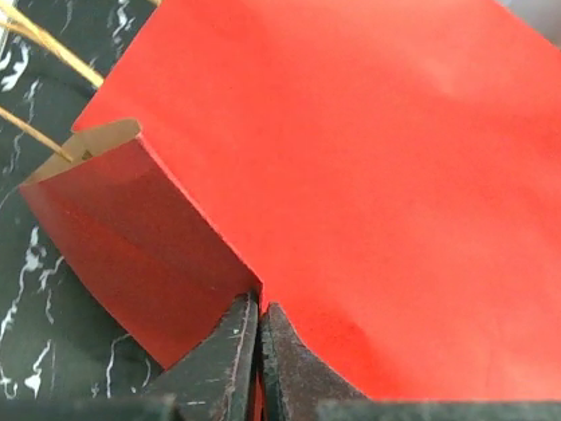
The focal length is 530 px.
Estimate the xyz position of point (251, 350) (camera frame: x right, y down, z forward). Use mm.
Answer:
(-6, 29, 108)

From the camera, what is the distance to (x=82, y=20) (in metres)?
0.38

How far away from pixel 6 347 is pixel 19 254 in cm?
5.6

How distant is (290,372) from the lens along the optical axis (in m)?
0.09

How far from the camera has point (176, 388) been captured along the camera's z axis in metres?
0.08

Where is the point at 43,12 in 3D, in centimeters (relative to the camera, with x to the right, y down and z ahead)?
(-16.6, -13.8, 37.1)

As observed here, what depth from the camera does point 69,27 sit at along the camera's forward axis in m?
0.37

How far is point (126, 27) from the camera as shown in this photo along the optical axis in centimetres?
38.7

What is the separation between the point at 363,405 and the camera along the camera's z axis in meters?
0.03

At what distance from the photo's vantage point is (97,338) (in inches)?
11.99

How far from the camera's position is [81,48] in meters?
0.37

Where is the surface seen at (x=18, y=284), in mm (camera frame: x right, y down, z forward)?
(-154, 44, 301)

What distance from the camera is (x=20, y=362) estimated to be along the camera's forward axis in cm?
28.7
